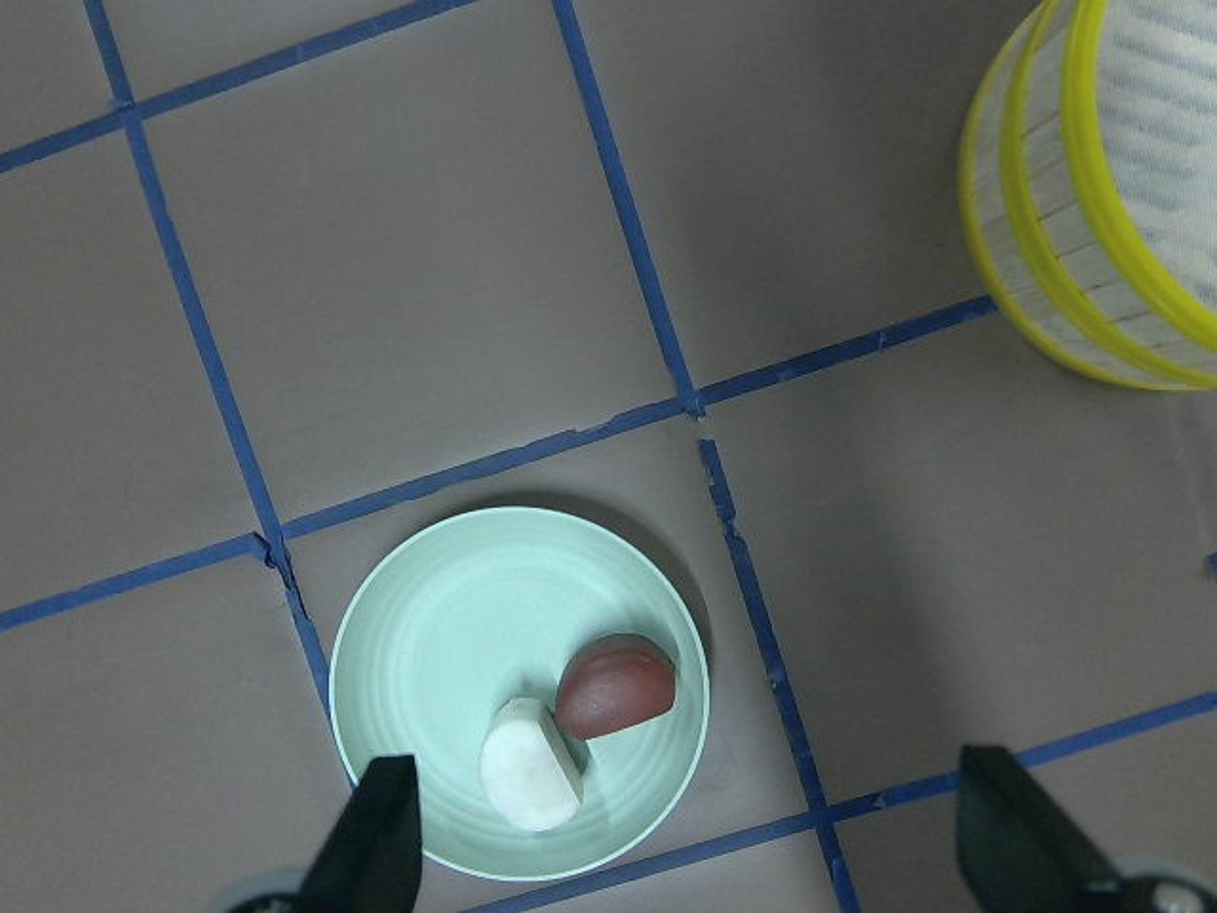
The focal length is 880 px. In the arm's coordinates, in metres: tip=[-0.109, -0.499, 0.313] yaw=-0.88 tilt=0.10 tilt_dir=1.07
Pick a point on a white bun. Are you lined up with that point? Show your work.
White bun: at (535, 767)
Where the gripper would land: (663, 552)
Error right in the picture ≈ -0.067 m
Error up in the picture ≈ -0.105 m
Picture right, in the arm's axes = (cos(yaw), sin(yaw)) = (cos(-0.88), sin(-0.88)) = (0.637, -0.771)
Picture up, in the arm's axes = (-sin(yaw), cos(yaw)) = (0.771, 0.637)
Move = error right × picture right + error up × picture up = -0.067 × (0.637, -0.771) + (-0.105) × (0.771, 0.637) = (-0.124, -0.015) m
New position = tip + move = (-0.109, -0.499) + (-0.124, -0.015) = (-0.233, -0.514) m
Distance to move = √((-0.124)² + (-0.015)²) = 0.125 m
Lined up (within 0.02 m)? 0.125 ≥ 0.02, so no
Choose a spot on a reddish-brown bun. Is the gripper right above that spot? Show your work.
Reddish-brown bun: at (618, 687)
Where the gripper would land: (663, 552)
Error right in the picture ≈ -0.024 m
Error up in the picture ≈ -0.063 m
Picture right, in the arm's axes = (cos(yaw), sin(yaw)) = (cos(-0.88), sin(-0.88)) = (0.637, -0.771)
Picture up, in the arm's axes = (-sin(yaw), cos(yaw)) = (0.771, 0.637)
Move = error right × picture right + error up × picture up = -0.024 × (0.637, -0.771) + (-0.063) × (0.771, 0.637) = (-0.064, -0.022) m
New position = tip + move = (-0.109, -0.499) + (-0.064, -0.022) = (-0.173, -0.521) m
Distance to move = √((-0.064)² + (-0.022)²) = 0.068 m
Lined up (within 0.02 m)? 0.068 ≥ 0.02, so no
